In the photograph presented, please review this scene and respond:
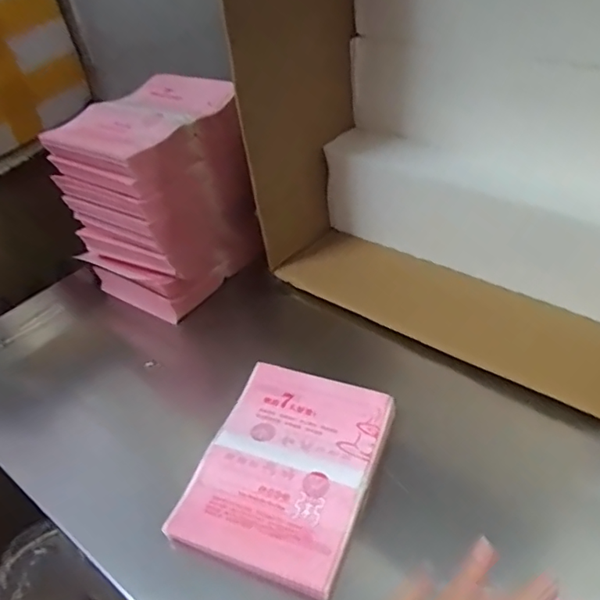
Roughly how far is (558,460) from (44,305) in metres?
0.533

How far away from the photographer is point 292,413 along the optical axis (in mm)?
460

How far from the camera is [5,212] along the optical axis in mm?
703

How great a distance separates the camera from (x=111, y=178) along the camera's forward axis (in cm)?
48.5

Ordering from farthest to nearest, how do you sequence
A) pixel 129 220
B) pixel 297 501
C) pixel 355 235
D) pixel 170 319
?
pixel 355 235 → pixel 170 319 → pixel 129 220 → pixel 297 501

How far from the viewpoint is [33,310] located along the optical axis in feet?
1.918

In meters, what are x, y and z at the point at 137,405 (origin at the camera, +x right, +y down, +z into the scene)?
(-0.262, 0.170, 0.880)

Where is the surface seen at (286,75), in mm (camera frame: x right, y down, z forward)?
(-13, -216, 526)

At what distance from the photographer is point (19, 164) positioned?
69.8cm

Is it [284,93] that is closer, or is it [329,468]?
[329,468]

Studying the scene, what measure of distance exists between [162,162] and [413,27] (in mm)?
289

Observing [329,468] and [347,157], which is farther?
[347,157]

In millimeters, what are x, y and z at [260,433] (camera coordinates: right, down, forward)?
(-32, 110, 447)

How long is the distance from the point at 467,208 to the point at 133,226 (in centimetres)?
36.1

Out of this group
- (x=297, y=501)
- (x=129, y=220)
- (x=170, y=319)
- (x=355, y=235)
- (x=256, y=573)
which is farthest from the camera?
(x=355, y=235)

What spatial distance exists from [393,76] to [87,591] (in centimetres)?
92.0

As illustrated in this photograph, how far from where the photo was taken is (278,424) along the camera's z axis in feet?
1.487

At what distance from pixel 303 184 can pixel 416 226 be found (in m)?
0.138

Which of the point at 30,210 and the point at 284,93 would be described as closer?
the point at 284,93

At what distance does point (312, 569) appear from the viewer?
14.12 inches

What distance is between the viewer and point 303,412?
46.1 centimetres

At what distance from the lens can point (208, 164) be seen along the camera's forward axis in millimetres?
547

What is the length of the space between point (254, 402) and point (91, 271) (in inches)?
10.75
